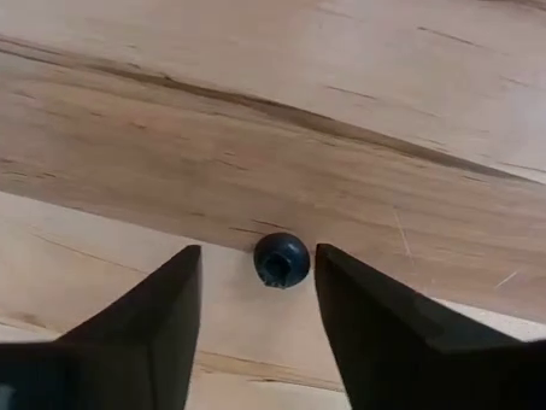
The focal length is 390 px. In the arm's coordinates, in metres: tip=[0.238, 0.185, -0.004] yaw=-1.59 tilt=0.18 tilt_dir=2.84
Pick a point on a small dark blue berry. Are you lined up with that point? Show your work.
Small dark blue berry: pixel (280, 259)
Spot straight below the gripper: (264, 259)
Gap right in the image ≈ 0.005 m
Gap up in the image ≈ 0.001 m
Image right, in the arm's axes = (cos(yaw), sin(yaw)) = (cos(-1.59), sin(-1.59)) = (-0.019, -1.000)
Image up, in the arm's axes = (-sin(yaw), cos(yaw)) = (1.000, -0.019)
Move = gap right × image right + gap up × image up = 0.005 × (-0.019, -1.000) + 0.001 × (1.000, -0.019) = (0.001, -0.005) m
Target = tip + move = (0.238, 0.185) + (0.001, -0.005) = (0.239, 0.180) m
Length of the move = √(0.001² + (-0.005)²) = 0.005 m
Lined up (within 0.02 m)? 0.005 < 0.02, so yes
